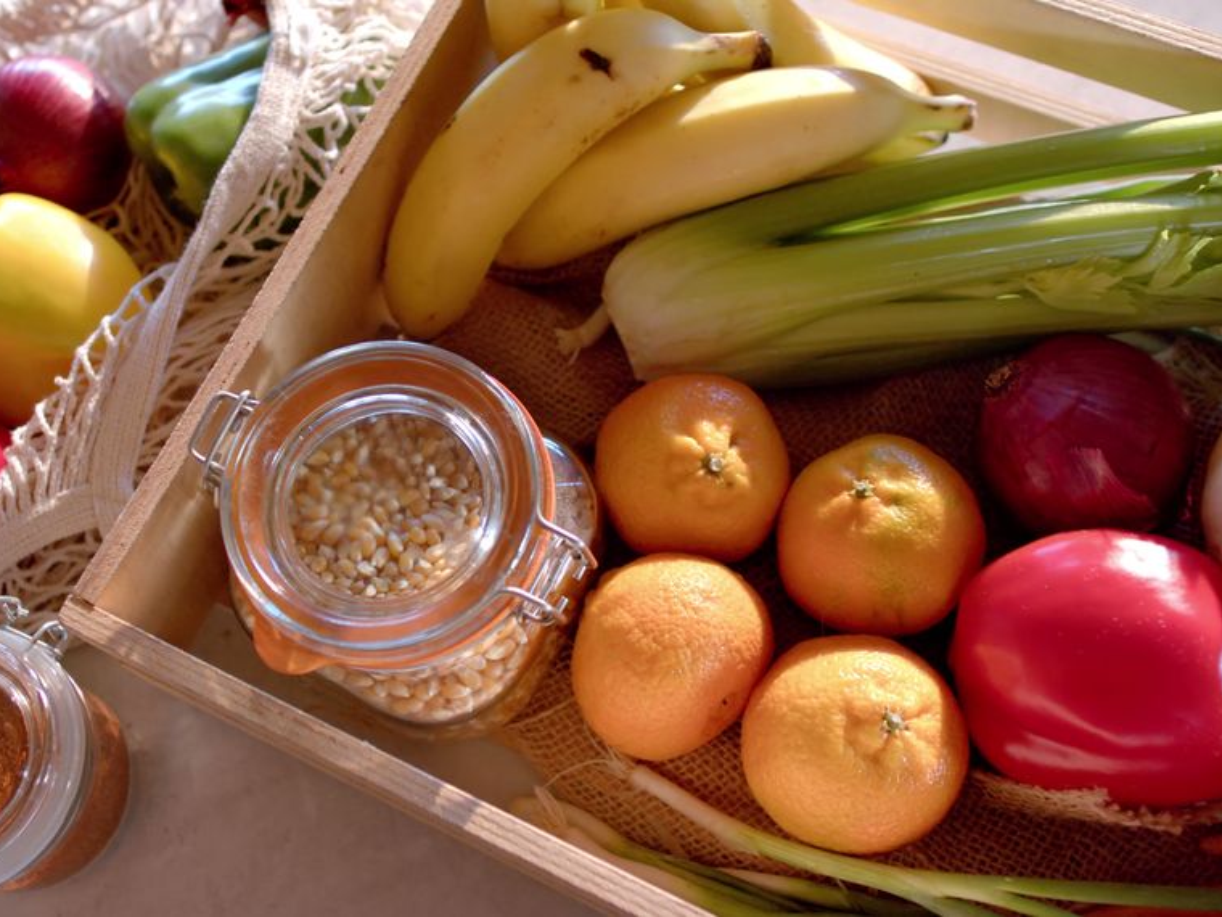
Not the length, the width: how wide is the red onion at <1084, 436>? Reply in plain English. Measured across, the red onion at <1084, 436> comes to 2.6 in.
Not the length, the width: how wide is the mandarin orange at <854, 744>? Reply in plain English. Measured across, the mandarin orange at <854, 744> comes to 2.6 in.
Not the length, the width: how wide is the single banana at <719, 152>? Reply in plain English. Measured across, the single banana at <719, 152> comes to 1.5 in.
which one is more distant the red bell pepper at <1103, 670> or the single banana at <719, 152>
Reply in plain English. Of the red bell pepper at <1103, 670> and the single banana at <719, 152>, the camera is farther from the single banana.
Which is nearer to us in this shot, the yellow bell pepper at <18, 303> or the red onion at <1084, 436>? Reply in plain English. From the camera's viewpoint, the closer of the yellow bell pepper at <18, 303> and the red onion at <1084, 436> is the red onion.
